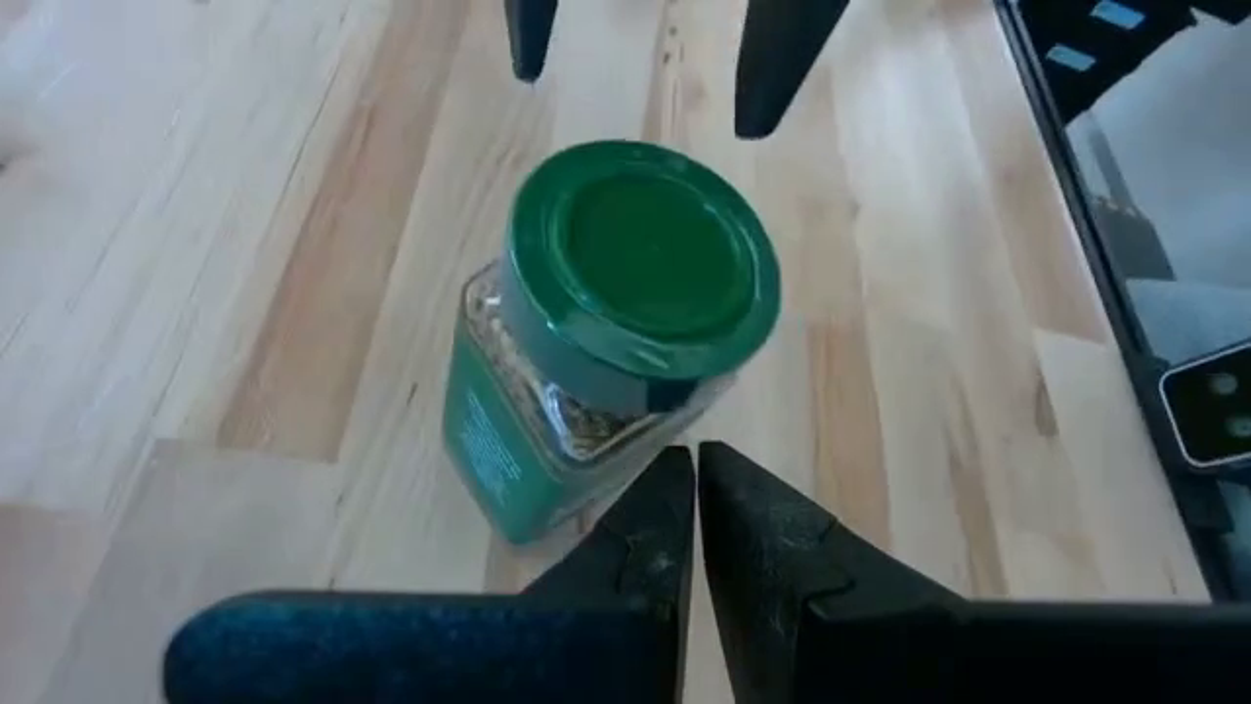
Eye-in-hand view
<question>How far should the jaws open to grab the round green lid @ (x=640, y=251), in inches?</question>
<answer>around 1.7in</answer>
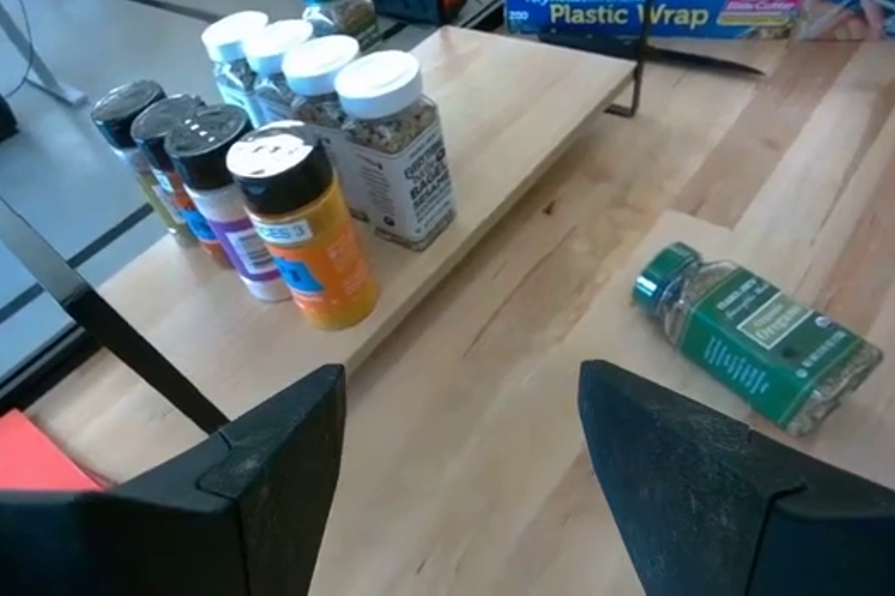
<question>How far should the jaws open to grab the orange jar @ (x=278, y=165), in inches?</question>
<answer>around 1.7in</answer>
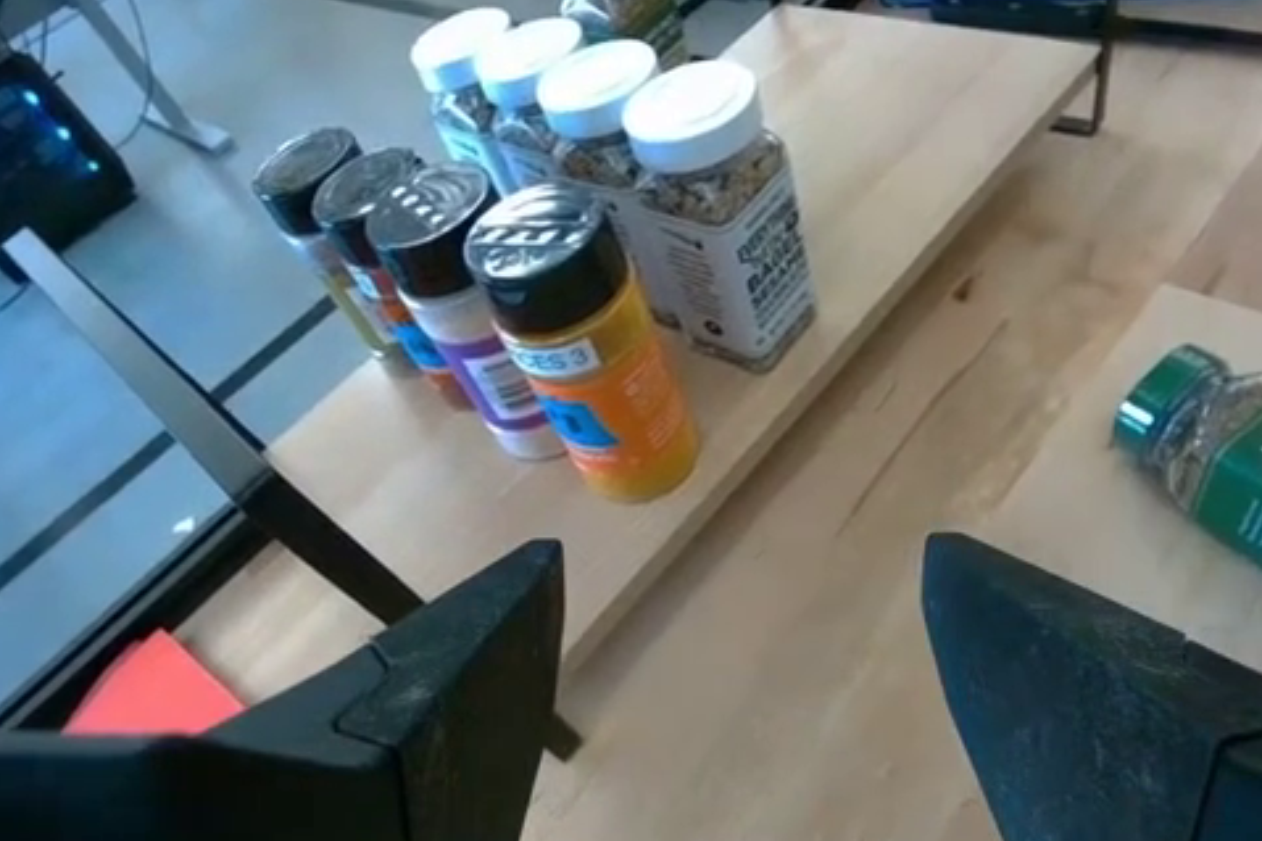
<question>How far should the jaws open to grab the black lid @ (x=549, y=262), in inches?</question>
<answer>around 1.5in</answer>
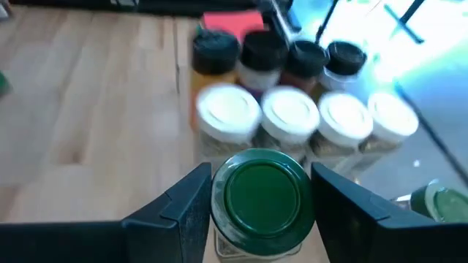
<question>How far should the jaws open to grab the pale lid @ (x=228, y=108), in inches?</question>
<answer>around 1.8in</answer>
